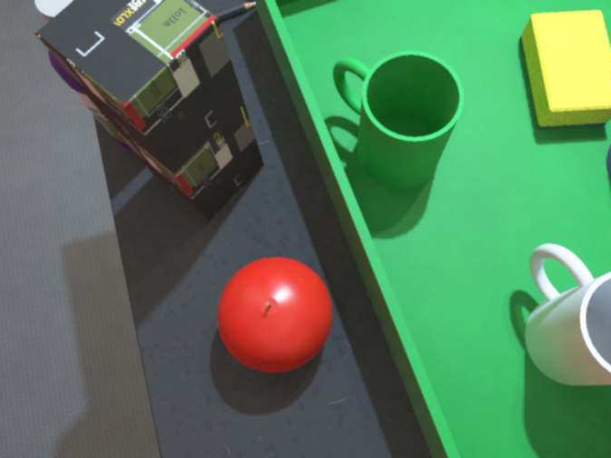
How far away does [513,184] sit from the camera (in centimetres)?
44.8

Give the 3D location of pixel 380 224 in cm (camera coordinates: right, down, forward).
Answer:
(6.2, -0.3, 44.4)

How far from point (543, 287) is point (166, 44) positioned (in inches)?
12.06

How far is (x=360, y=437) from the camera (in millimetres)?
401

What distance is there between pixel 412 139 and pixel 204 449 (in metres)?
0.27

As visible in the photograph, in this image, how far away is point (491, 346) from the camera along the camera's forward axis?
41.1 cm

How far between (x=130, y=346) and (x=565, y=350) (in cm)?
95.2

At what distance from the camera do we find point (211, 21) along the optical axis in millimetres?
284

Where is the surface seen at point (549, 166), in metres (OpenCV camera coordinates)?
(0.209, -0.053, 0.451)

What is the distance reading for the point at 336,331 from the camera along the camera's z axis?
1.392 feet

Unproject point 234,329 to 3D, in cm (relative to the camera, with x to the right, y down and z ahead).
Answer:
(-4.7, 6.7, 36.2)

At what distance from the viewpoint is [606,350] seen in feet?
1.32

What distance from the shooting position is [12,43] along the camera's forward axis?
1.35 m

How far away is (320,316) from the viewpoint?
0.37 metres

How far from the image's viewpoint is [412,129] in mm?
463

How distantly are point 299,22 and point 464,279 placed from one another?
0.28 metres
